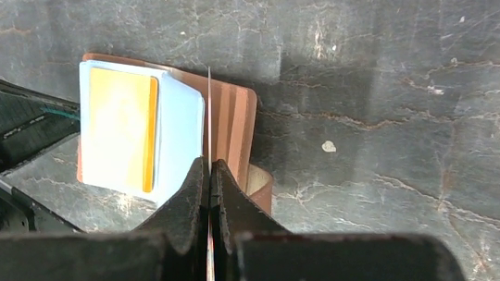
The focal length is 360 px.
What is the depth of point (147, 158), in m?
0.251
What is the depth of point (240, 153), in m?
0.193
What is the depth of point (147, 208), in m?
0.285
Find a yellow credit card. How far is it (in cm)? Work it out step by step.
Location: (122, 98)
Edges: (119, 182), (124, 72)
Apparent size = sqrt((124 - 119)^2 + (182 - 72)^2) = 110 px
Physical size ≈ 8.2 cm
Distance from the camera = focal length * physical size / apparent size = 360 * 8.2 / 110 = 26.8 cm
